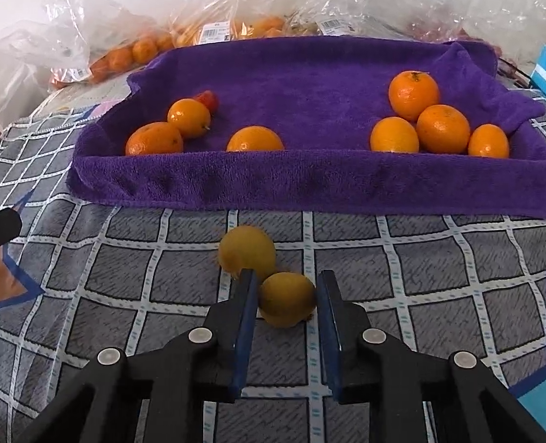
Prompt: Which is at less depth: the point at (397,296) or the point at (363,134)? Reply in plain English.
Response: Of the point at (397,296) and the point at (363,134), nearest the camera position is the point at (397,296).

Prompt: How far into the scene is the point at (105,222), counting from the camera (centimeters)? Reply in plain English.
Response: From where the picture was taken, the point at (105,222) is about 17.4 centimetres away.

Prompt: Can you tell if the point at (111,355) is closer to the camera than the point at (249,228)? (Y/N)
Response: Y

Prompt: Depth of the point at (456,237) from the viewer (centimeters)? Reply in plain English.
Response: Along the camera's viewing axis, the point at (456,237) is 14.6 centimetres out.

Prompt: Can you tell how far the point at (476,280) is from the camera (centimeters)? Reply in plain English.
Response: From the viewpoint of this photo, the point at (476,280) is 12.8 centimetres away.

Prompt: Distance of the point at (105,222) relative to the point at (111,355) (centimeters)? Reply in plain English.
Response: A straight line from the point at (111,355) to the point at (105,222) would be 13.0 centimetres long.

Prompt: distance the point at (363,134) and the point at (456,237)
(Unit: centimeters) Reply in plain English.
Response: The distance separating the point at (363,134) and the point at (456,237) is roughly 9.8 centimetres.

